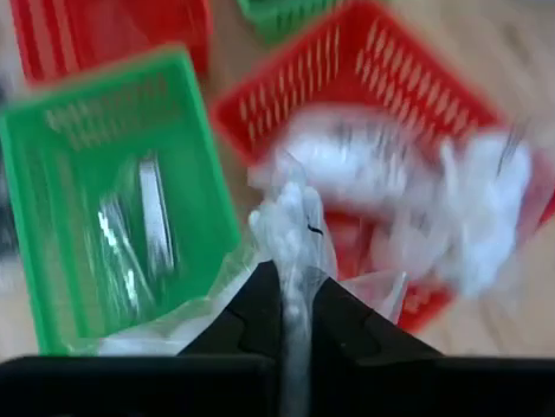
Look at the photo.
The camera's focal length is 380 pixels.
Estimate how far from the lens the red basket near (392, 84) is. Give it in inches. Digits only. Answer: 9.4
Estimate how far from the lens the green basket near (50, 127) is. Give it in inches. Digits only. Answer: 8.9
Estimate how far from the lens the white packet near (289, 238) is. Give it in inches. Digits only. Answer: 3.9
